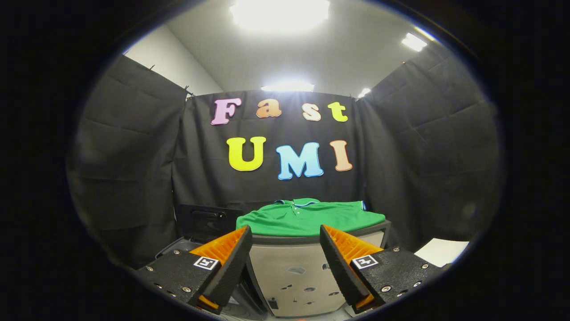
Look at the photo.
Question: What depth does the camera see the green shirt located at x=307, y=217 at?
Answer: Somewhere near 41 cm.

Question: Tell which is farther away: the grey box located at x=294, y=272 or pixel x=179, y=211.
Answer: Pixel x=179, y=211 is further away.

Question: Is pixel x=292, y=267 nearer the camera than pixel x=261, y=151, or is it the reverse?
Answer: The nearer one is pixel x=292, y=267.

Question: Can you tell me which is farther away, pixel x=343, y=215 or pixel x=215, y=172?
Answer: Looks like pixel x=215, y=172.

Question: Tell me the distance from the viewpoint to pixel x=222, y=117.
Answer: 116 cm or so.

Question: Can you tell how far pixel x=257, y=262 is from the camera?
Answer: 30 cm from the camera.

